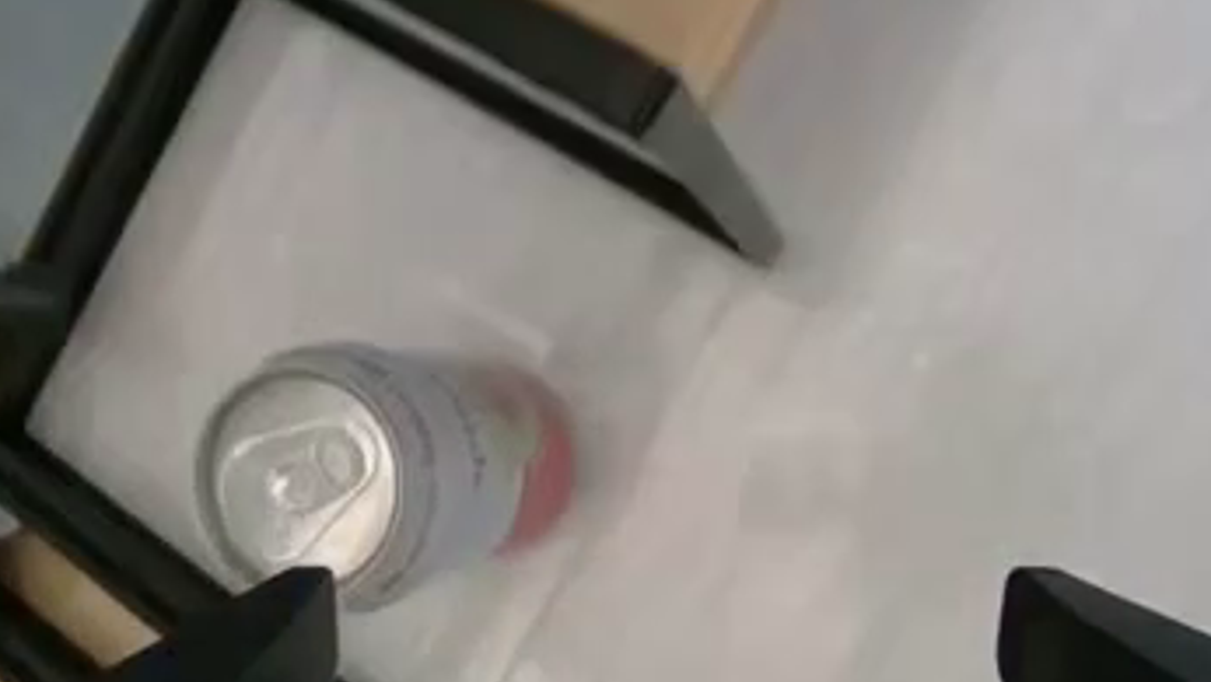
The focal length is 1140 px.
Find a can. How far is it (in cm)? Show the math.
Position in the image: (386, 463)
Endpoints: (363, 611), (402, 355)
Size in the image = sqrt((402 - 363)**2 + (611 - 355)**2) = 259 px
True size ~ 6.0 cm
Distance = focal length * true size / size in the image = 1140 * 6.0 / 259 = 26.4 cm
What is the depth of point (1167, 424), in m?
0.312
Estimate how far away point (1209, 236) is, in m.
0.308
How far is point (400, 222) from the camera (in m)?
0.383
